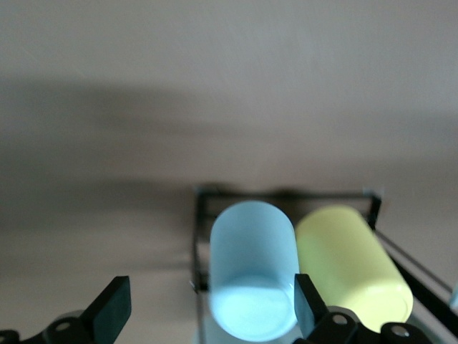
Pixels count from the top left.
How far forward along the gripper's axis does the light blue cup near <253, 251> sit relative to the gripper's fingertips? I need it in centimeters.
1.8cm
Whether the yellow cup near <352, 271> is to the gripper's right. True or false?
true
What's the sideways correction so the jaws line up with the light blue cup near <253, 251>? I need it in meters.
0.025m right
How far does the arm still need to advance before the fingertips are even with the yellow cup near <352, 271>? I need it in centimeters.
2.0cm
